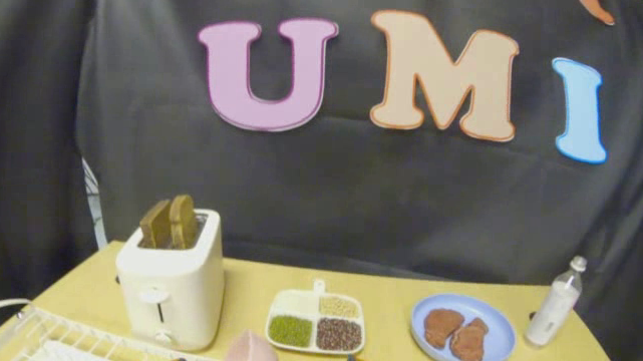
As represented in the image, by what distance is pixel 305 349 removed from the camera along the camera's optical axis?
1.343ft

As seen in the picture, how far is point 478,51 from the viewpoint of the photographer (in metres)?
0.664

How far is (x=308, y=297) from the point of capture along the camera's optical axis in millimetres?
558

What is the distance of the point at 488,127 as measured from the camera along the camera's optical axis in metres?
0.697

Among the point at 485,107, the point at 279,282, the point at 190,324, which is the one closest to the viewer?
the point at 190,324

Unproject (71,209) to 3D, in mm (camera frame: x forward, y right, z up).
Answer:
(731, -696, -60)

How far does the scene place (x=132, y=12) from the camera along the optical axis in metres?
0.699

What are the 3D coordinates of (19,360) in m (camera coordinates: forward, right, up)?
(0.236, -0.415, -0.264)

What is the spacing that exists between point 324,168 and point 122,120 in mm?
556

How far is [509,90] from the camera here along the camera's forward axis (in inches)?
26.46

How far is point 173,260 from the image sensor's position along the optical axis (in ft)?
1.219

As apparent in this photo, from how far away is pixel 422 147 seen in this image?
72.6cm

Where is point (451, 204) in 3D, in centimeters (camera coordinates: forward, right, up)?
(73.7, 31.0, -5.2)

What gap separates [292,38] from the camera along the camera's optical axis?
0.708 meters

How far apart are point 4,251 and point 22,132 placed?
34.7 cm

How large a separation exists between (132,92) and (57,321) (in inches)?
26.92

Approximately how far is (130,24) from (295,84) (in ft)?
1.707

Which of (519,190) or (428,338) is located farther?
(519,190)

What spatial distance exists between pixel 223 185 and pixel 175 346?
494 mm

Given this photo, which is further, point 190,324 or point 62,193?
point 62,193

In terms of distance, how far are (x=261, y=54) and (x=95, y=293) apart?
2.262 ft

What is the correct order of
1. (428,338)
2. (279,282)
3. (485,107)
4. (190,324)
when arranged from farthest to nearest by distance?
(485,107) > (279,282) > (428,338) > (190,324)

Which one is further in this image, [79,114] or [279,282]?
[79,114]
